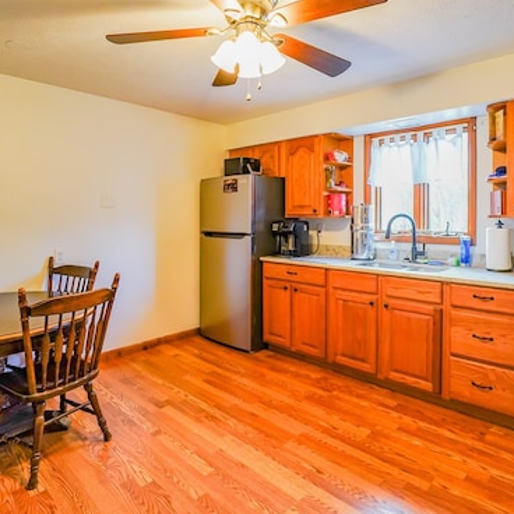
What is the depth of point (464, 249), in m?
2.874
